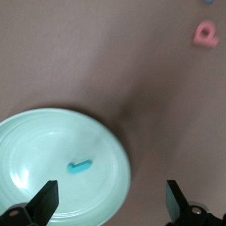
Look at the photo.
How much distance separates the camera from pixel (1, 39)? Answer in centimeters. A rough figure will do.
About 22 centimeters from the camera.

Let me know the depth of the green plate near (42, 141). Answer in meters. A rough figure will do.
0.25 meters.

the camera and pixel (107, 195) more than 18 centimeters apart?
Yes.

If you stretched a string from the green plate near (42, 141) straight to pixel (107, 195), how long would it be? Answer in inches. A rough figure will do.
Roughly 5 inches in a straight line.

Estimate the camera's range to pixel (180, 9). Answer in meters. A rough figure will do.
Somewhere near 0.22 meters.

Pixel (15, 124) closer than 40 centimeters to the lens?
Yes.

